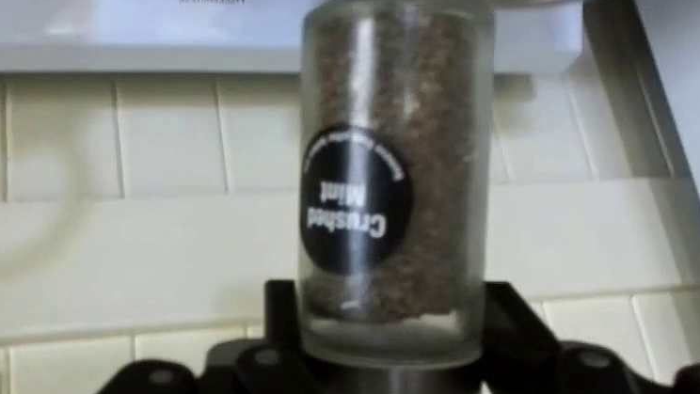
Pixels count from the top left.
Is the distance from the camera to the spot at (347, 119) smaller than the distance from the camera to the spot at (83, 186)?
yes
Quick one: depth of the spot at (477, 66) in centimeters? Digits only.
14.7
Is the gap between the camera and the spot at (30, 314) smaller than 60 centimetres?
yes
I'm wondering how far the spot at (48, 160) is from the spot at (477, 66). Give it in centimeters. Digits only.
43.1
How long would a straight line from the spot at (347, 119) to the spot at (83, 186) be in centimeters? Digits only.
40.9
